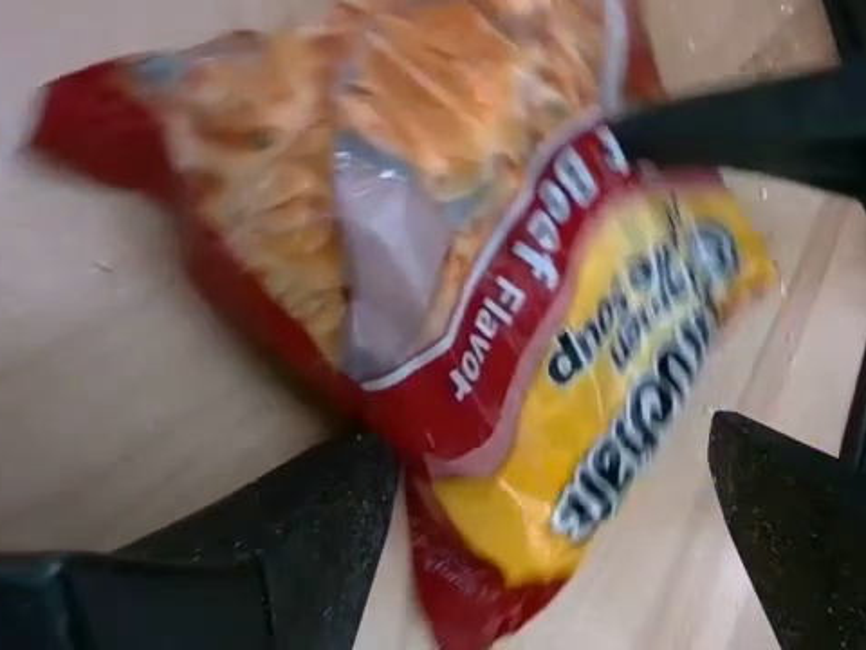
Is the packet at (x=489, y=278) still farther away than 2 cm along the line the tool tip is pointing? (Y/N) N.
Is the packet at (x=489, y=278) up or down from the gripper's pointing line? The gripper should go up.
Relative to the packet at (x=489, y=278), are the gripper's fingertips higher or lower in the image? In the image, the gripper's fingertips appear lower than the packet at (x=489, y=278).
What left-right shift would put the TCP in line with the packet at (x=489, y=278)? Estimate: 1.2 cm left.
